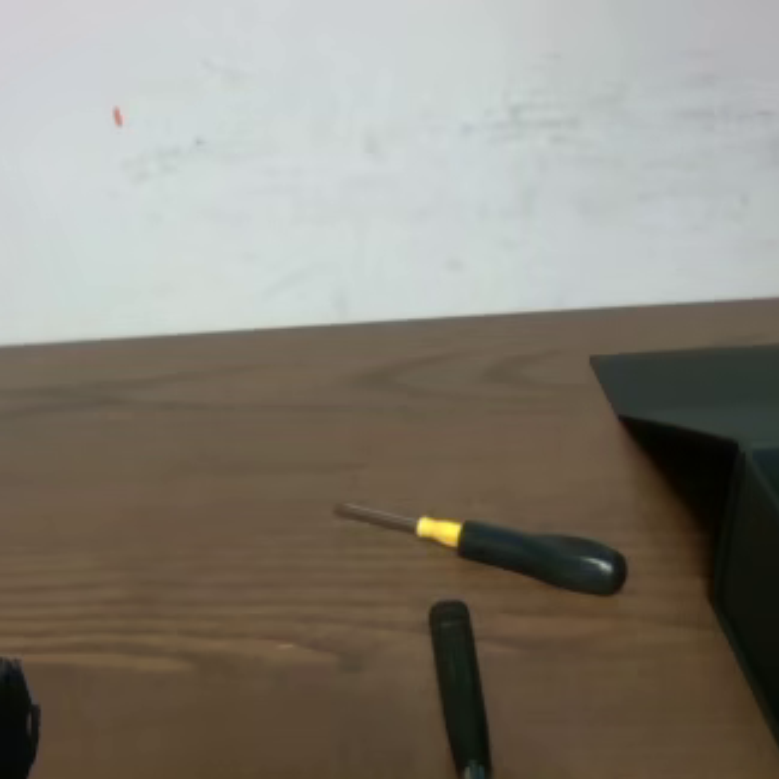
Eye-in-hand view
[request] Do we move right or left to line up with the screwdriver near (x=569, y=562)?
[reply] right
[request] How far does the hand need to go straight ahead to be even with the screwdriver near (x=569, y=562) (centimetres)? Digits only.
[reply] 21.4
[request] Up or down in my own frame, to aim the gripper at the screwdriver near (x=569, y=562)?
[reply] down
